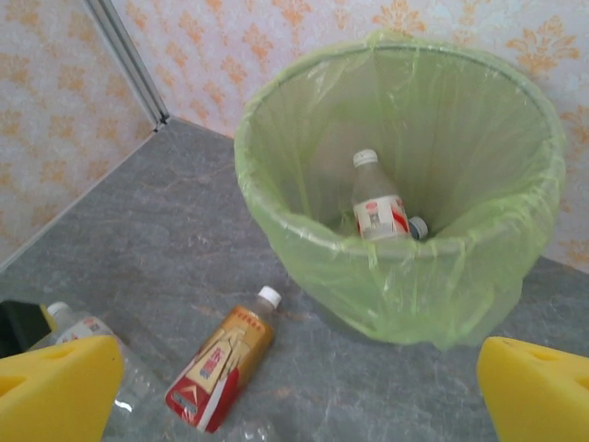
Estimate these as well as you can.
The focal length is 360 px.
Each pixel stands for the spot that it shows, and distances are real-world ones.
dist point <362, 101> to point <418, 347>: 31.5 cm
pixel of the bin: <277, 212>
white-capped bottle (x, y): <377, 207>
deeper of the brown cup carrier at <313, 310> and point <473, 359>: can't see any brown cup carrier
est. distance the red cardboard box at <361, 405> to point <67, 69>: not in view
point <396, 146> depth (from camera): 45.5 cm
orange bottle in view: yes
